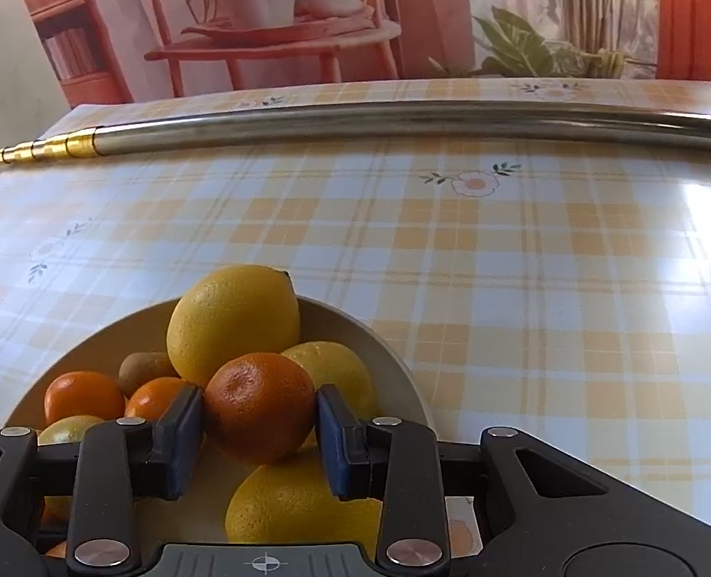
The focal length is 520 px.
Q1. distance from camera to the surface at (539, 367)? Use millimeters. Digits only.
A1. 231

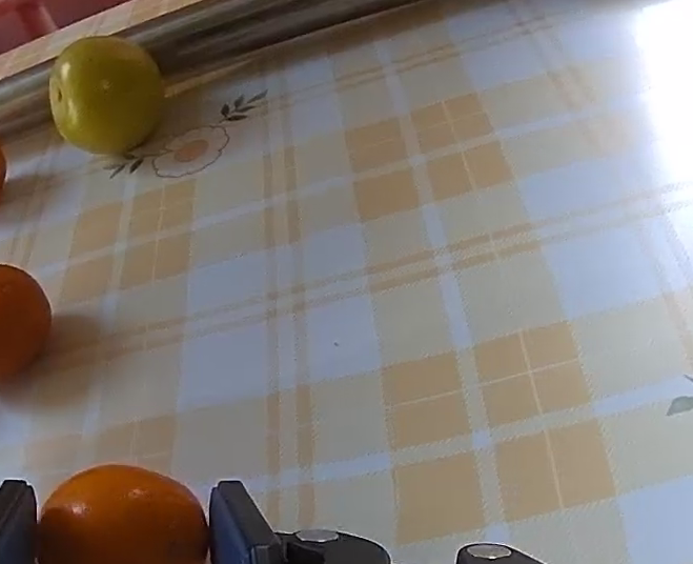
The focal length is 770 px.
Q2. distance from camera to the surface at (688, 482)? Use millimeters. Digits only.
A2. 154

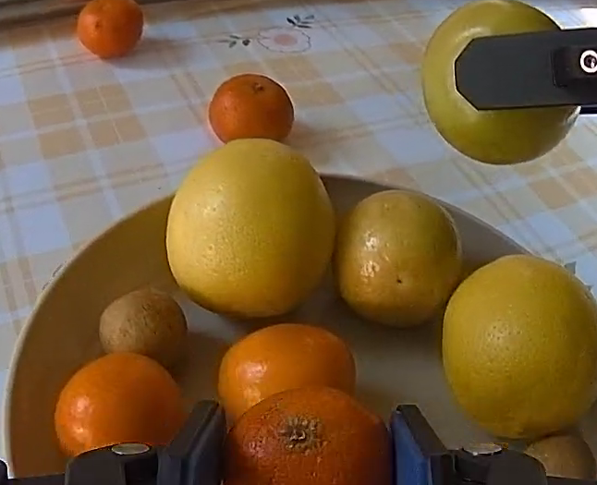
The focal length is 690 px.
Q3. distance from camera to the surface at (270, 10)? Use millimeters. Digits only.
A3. 415

